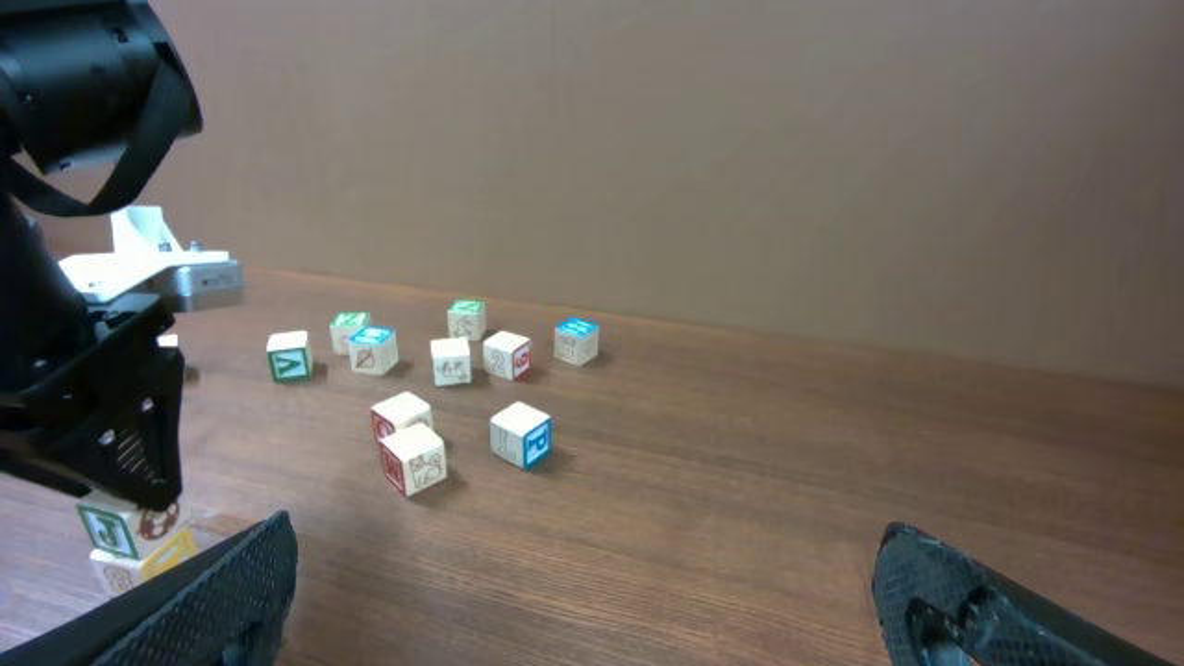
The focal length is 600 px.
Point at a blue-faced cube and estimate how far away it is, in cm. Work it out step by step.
Pixel: (520, 424)
Endpoints: (490, 419), (550, 449)
Span in the image = sqrt((550 - 490)**2 + (449 - 419)**2) = 67 px
True span ~ 4.5 cm
Distance = focal length * true span / span in the image = 600 * 4.5 / 67 = 40.3 cm
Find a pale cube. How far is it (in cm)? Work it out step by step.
Pixel: (413, 446)
Endpoints: (400, 430), (427, 484)
Span in the image = sqrt((427 - 400)**2 + (484 - 430)**2) = 60 px
True span ~ 3.9 cm
Distance = focal length * true span / span in the image = 600 * 3.9 / 60 = 39.0 cm
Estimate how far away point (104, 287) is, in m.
0.26
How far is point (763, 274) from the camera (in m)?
0.59
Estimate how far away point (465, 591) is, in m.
0.31
